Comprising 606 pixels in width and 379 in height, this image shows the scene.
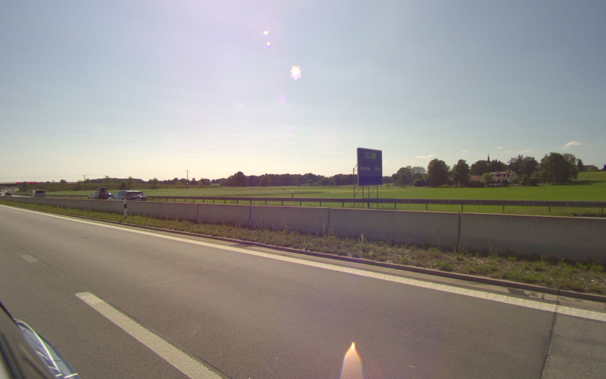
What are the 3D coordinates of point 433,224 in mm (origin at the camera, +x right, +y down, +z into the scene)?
(2939, 763, 7329)

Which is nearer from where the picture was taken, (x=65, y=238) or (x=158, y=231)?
(x=65, y=238)

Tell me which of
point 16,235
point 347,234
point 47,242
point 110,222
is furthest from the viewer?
point 110,222

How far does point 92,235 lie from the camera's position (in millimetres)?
11394

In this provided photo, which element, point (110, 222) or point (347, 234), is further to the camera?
point (110, 222)

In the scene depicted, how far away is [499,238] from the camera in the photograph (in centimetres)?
644

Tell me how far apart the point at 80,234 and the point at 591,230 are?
47.5 ft

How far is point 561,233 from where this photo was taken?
230 inches

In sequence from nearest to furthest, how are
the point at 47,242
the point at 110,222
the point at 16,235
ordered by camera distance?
the point at 47,242, the point at 16,235, the point at 110,222

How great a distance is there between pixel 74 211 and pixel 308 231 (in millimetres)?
22353

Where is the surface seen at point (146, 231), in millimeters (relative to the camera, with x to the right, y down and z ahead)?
(-6087, 1590, 12585)

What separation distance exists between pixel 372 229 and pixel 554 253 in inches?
145

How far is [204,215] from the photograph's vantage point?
529 inches

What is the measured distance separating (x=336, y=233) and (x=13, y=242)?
9.88 metres

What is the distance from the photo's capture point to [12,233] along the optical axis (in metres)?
12.3

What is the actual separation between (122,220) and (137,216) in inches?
38.0

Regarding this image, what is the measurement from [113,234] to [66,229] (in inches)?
140

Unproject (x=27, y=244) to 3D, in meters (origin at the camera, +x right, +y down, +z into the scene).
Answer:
(-7.99, 1.56, 9.38)

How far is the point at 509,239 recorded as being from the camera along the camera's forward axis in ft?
20.8

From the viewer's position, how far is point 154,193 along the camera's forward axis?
22.7m

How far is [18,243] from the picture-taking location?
383 inches

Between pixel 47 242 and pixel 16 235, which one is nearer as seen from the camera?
pixel 47 242

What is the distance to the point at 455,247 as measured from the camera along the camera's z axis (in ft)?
22.4
